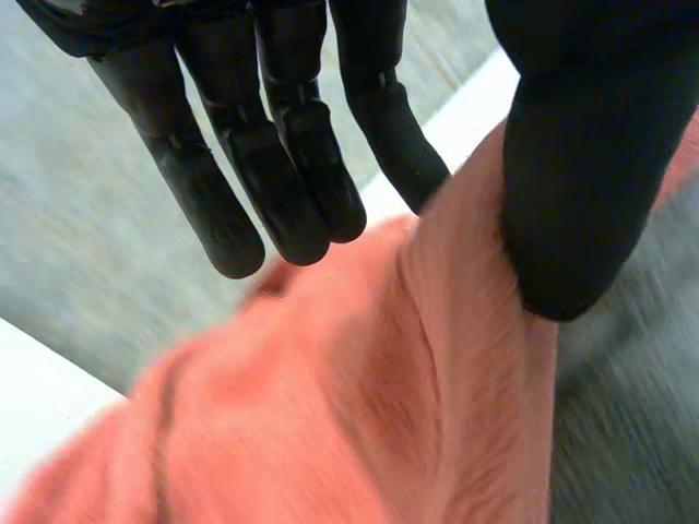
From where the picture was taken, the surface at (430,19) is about 530 millimetres away.
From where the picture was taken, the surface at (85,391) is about 451 millimetres away.
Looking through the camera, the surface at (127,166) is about 462 millimetres away.
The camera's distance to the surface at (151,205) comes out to 478 millimetres.
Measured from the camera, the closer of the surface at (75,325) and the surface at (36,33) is the surface at (36,33).
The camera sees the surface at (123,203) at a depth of 469 millimetres.
